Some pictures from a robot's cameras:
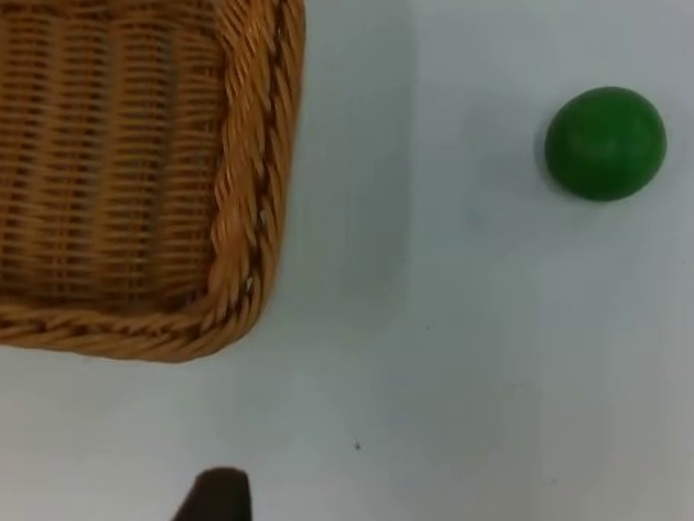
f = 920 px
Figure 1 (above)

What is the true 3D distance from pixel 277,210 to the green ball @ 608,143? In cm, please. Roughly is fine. 13
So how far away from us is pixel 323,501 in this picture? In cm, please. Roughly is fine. 34
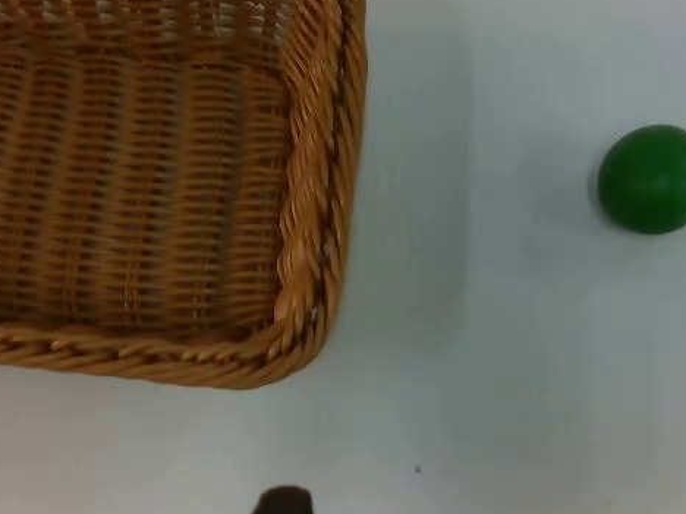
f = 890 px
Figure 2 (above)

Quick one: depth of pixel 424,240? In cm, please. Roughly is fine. 38
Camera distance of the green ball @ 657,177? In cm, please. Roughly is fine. 34
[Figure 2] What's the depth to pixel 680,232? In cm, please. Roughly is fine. 38
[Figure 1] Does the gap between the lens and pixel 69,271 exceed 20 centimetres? Yes
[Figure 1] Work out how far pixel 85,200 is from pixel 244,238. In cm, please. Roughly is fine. 9
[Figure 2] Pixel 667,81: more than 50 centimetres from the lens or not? No
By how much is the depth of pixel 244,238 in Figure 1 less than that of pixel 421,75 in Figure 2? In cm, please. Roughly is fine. 10
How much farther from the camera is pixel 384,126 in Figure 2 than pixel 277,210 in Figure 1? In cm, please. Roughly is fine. 9
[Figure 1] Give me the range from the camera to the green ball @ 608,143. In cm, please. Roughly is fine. 35
